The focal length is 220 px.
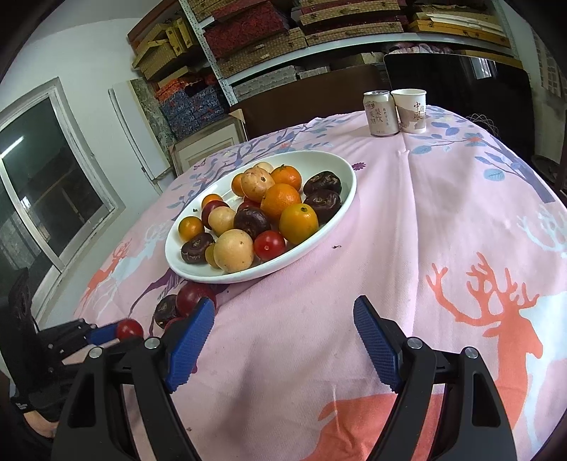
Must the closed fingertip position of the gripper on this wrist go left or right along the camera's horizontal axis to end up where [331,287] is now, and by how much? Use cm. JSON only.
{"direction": "right", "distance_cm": 3.7}

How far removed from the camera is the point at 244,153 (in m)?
0.580

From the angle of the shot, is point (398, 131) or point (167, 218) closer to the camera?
point (398, 131)

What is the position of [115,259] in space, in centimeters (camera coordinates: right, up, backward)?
(-38.6, -4.0, -38.6)

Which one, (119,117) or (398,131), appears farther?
(119,117)

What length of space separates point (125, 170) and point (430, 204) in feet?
5.266

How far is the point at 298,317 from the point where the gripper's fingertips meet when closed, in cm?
4.3

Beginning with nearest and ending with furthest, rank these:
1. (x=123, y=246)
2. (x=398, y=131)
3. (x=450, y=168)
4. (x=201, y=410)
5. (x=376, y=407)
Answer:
(x=376, y=407) < (x=201, y=410) < (x=450, y=168) < (x=398, y=131) < (x=123, y=246)

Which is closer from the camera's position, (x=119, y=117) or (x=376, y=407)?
(x=376, y=407)

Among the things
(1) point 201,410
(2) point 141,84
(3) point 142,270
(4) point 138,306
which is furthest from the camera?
(2) point 141,84

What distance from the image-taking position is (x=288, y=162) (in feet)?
1.114

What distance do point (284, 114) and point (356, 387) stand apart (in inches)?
50.46

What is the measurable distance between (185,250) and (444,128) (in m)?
0.489

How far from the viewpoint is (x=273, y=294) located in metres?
0.190

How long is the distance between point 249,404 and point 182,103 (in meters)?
1.746

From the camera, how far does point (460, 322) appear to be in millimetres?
106

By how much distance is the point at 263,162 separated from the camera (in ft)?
1.105

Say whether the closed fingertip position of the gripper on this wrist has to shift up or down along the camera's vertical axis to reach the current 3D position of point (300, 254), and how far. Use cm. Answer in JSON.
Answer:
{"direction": "up", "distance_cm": 2.6}

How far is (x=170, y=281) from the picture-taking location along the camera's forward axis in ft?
0.860

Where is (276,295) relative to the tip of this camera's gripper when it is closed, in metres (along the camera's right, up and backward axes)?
(-0.008, -0.010, -0.060)

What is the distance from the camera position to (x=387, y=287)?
150mm

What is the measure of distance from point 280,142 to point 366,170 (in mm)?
316

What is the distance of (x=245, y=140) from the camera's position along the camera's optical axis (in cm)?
118.4

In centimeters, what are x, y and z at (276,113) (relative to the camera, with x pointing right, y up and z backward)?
(-5.2, 73.8, -110.3)

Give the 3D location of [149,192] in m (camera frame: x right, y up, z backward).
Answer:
(-0.969, 0.356, -1.311)

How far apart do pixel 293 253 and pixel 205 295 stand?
8.9 centimetres

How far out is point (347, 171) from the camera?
0.241m
